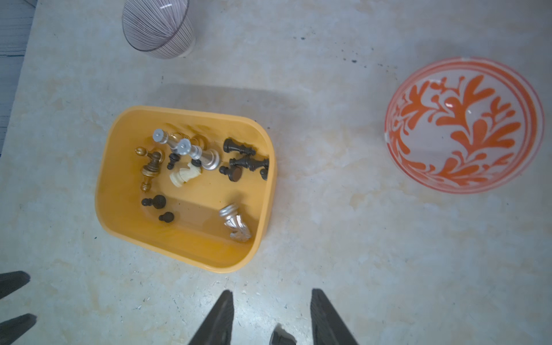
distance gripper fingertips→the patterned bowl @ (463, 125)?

250 mm

